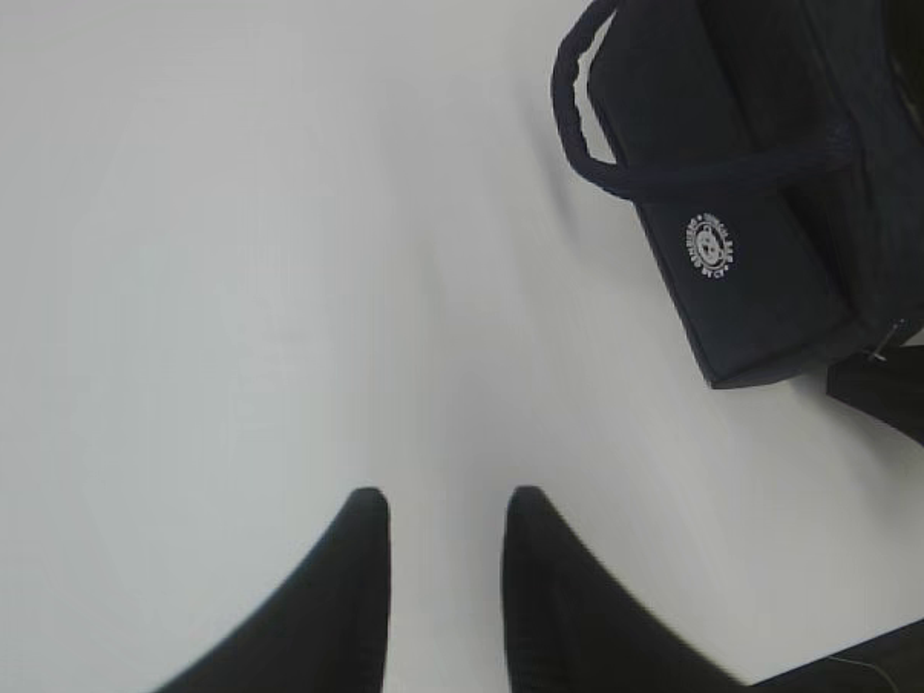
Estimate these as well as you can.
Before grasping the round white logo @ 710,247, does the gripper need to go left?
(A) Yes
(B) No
(B)
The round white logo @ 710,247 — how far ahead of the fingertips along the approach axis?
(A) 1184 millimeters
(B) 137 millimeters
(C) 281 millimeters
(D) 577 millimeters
(C)
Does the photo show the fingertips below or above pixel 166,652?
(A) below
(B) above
(B)
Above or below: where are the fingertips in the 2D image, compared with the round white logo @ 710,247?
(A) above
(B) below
(B)
